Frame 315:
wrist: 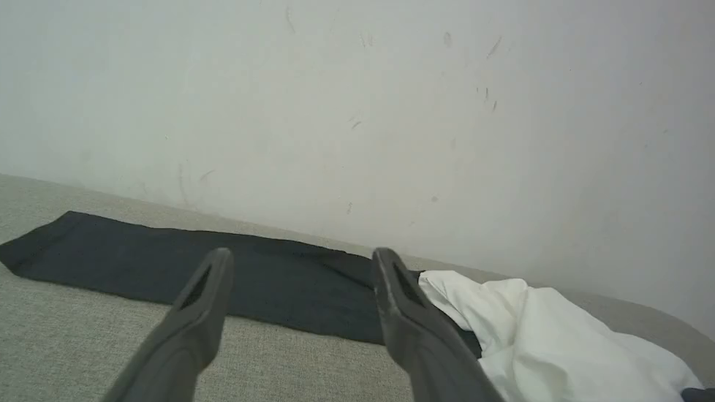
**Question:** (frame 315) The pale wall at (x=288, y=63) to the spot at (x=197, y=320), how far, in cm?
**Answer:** 46 cm

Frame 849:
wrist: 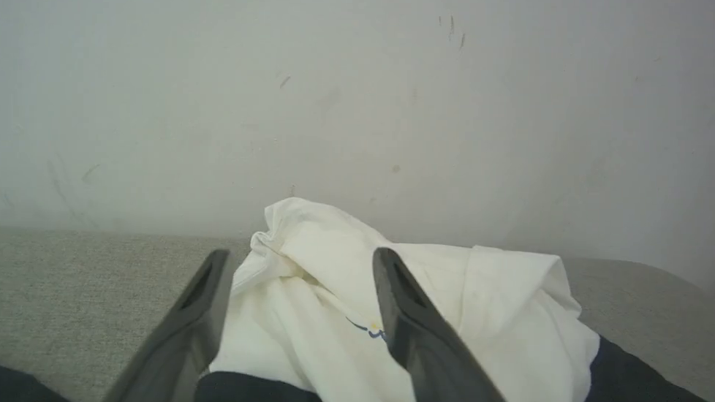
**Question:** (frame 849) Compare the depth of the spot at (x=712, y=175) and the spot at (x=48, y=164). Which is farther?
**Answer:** the spot at (x=712, y=175)

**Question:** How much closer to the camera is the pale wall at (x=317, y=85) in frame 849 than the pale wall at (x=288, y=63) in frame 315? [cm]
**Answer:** 9 cm

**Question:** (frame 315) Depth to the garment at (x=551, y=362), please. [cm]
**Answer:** 24 cm

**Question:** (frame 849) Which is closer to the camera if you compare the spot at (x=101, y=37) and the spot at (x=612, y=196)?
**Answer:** the spot at (x=101, y=37)

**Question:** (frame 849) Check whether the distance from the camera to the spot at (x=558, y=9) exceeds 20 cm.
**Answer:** yes

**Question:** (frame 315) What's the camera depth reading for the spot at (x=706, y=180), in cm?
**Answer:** 63 cm

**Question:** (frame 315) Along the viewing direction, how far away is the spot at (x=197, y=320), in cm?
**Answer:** 8 cm

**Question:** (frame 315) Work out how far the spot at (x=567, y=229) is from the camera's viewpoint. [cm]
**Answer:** 64 cm

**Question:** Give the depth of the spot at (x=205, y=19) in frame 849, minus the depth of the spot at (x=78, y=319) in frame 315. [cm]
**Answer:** 11 cm

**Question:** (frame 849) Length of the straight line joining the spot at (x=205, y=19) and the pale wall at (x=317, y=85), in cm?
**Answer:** 13 cm

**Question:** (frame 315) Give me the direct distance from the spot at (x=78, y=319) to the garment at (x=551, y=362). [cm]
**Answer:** 31 cm

